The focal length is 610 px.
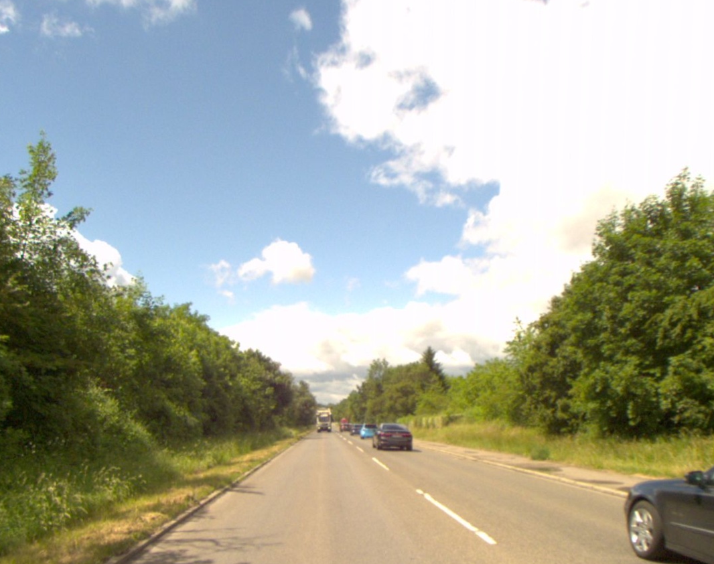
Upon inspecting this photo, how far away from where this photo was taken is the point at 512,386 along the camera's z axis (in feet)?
129

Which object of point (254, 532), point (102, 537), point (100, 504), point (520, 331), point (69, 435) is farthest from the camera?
point (520, 331)

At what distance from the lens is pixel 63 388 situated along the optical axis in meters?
14.6

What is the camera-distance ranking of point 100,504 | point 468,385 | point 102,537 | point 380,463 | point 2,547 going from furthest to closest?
point 468,385
point 380,463
point 100,504
point 102,537
point 2,547

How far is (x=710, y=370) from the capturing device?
21.0 m

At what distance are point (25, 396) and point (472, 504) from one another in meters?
10.1

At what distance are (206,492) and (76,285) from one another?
568 cm

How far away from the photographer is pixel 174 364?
100 feet

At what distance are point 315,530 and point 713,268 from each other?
19.9 m

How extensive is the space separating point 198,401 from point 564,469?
20.2 meters

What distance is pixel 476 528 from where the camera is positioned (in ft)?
28.3

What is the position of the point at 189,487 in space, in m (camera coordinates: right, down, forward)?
(-4.18, 5.04, 14.22)

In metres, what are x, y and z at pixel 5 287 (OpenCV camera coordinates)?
(-7.64, 0.16, 13.12)

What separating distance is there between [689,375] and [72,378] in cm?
1879

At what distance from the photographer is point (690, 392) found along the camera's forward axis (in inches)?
886

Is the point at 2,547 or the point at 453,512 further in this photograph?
the point at 453,512

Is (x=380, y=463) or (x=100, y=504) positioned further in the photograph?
(x=380, y=463)

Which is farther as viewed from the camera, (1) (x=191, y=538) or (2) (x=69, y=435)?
(2) (x=69, y=435)

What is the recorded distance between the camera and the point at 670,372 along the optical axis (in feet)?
69.0

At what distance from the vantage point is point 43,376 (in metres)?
12.7

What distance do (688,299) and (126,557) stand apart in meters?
21.1

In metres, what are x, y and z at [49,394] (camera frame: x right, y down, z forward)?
(-6.97, 2.50, 13.20)

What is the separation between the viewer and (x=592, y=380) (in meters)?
23.8
